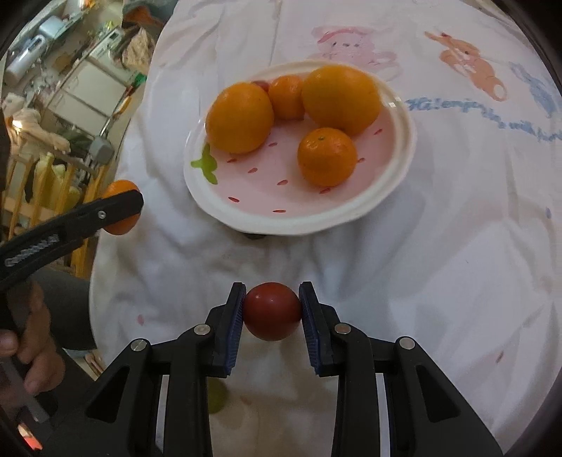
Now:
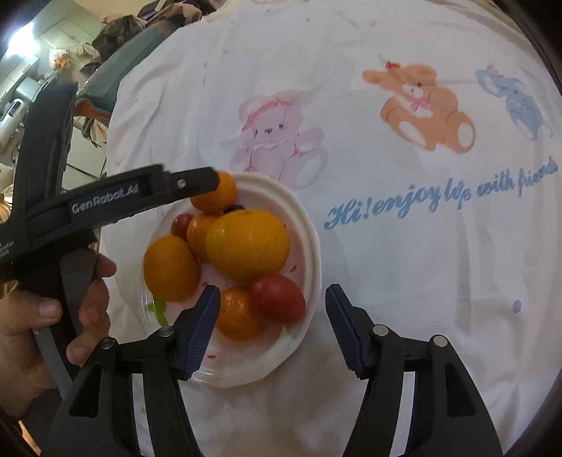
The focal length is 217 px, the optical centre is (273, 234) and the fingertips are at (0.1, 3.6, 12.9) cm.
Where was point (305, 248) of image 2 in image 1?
[393, 115]
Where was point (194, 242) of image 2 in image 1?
[278, 94]
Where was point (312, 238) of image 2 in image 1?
[400, 107]
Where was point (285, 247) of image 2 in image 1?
[377, 108]
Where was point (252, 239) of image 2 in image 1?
[355, 85]
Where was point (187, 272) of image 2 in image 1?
[264, 119]
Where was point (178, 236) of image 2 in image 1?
[260, 87]
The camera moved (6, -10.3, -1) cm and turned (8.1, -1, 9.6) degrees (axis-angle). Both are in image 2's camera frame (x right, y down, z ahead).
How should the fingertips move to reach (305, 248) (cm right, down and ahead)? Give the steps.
Match in image 1: (393, 115)
Lens distortion: too large to triangulate
Depth ~ 15.6 cm
Right of the camera = (x - centre x) * depth / focal length = (305 - 273) * 15.6 / 217 = 2.3 cm
Down from the camera = (y - centre y) * depth / focal length = (248 - 234) * 15.6 / 217 = 1.0 cm
From the fingertips = (right, down, depth) - fingertips = (2.3, 1.0, 15.6) - (0.1, 3.6, 12.9) = (2.2, -2.6, 2.7) cm
Between the fingers? no
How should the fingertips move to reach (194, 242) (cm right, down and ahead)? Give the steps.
Match in image 1: (278, 94)
Lens distortion: too large to triangulate
Depth ~ 18.4 cm
Right of the camera ~ -6.9 cm
Down from the camera ~ 0.7 cm
From the fingertips = (right, down, depth) - fingertips = (-6.9, 0.7, 18.4) - (0.1, 3.6, 12.9) = (-7.0, -2.9, 5.5) cm
Between the fingers? no
